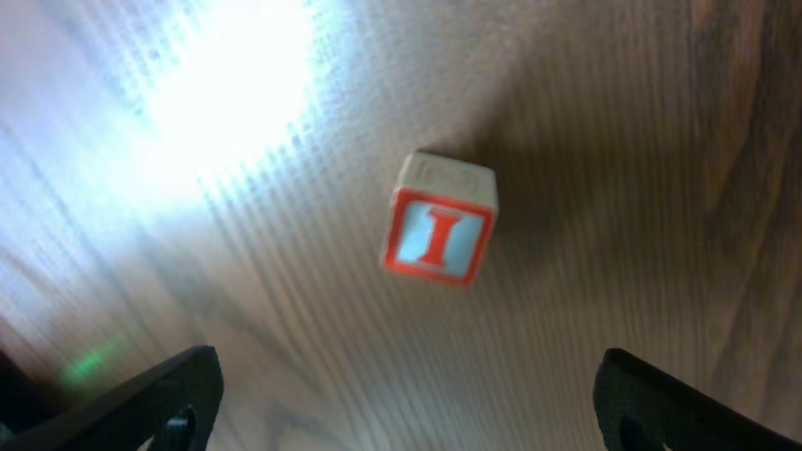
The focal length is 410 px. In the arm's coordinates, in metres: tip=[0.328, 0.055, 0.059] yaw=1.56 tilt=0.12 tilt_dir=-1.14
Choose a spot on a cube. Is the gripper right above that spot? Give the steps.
Cube: pixel (444, 211)
Going straight down, the gripper lands at: (415, 270)
Gap right in the image ≈ 0.008 m
Gap up in the image ≈ 0.022 m
Image right, in the arm's axes = (cos(yaw), sin(yaw)) = (cos(1.56), sin(1.56)) = (0.011, 1.000)
Image up, in the arm's axes = (-sin(yaw), cos(yaw)) = (-1.000, 0.011)
Move = gap right * image right + gap up * image up = 0.008 * (0.011, 1.000) + 0.022 * (-1.000, 0.011) = (-0.022, 0.008) m
New position = tip + move = (0.328, 0.055) + (-0.022, 0.008) = (0.306, 0.063) m
Distance to move = sqrt((-0.022)^2 + 0.008^2) = 0.023 m
Lined up (within 0.02 m)? 0.023 >= 0.02, so no
